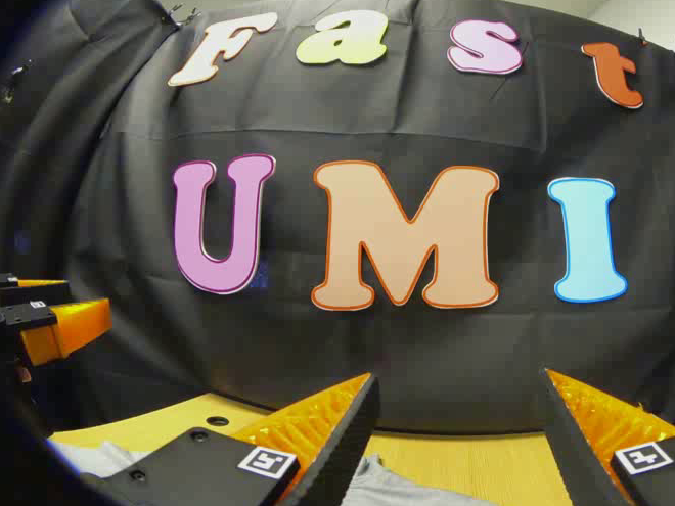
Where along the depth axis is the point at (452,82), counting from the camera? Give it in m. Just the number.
0.650

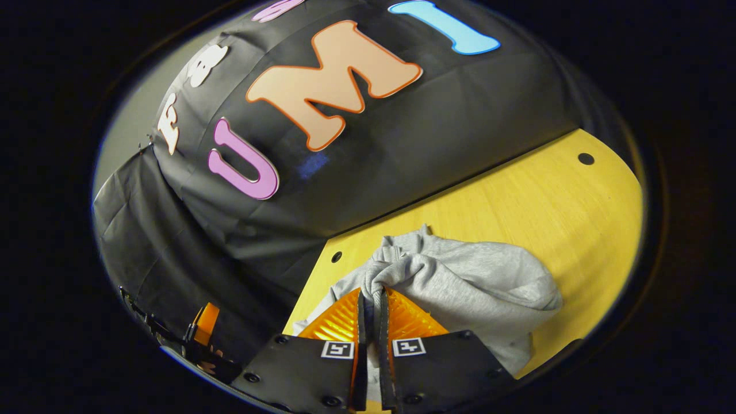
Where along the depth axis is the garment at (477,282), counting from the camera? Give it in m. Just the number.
0.234

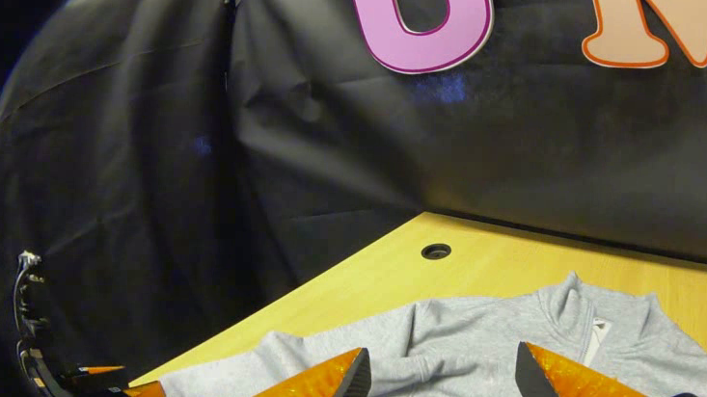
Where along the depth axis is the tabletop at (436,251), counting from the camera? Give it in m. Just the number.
0.539

